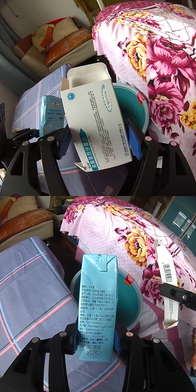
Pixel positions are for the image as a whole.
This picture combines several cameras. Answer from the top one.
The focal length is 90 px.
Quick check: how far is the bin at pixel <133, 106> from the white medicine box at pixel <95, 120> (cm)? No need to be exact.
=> 30
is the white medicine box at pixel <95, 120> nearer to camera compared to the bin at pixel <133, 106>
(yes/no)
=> yes
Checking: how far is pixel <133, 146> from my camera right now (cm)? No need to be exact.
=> 8
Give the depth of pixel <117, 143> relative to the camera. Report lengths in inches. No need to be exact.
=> 4
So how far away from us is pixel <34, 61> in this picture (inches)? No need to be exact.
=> 32
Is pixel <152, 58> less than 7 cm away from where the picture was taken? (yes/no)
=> no
